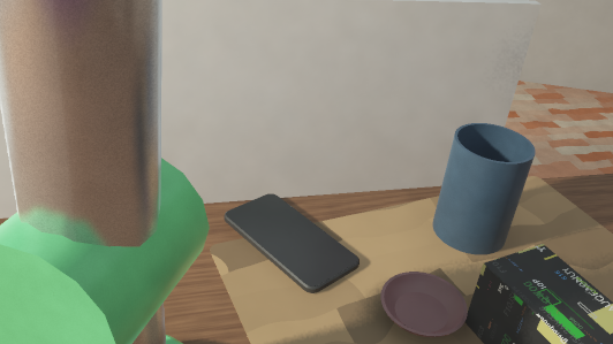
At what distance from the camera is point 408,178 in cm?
115.0

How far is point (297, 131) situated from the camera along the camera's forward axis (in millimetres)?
1029

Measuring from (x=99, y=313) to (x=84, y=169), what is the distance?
0.068 metres

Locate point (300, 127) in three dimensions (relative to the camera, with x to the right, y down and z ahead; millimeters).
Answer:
(-10, -79, 1025)

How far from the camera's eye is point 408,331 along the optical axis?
494 mm

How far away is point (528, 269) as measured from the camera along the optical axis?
48.0 cm

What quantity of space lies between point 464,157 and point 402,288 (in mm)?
140

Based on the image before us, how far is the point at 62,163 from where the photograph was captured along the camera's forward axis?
25.7 centimetres

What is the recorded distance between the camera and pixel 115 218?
283mm

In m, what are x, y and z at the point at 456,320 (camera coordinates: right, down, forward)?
(0.133, 0.131, 0.511)

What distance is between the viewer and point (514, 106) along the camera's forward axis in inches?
106.67

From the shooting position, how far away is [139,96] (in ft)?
0.847

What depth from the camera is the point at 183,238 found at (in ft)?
1.105

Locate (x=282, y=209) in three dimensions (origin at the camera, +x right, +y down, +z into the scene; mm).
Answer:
(-25, 41, 628)
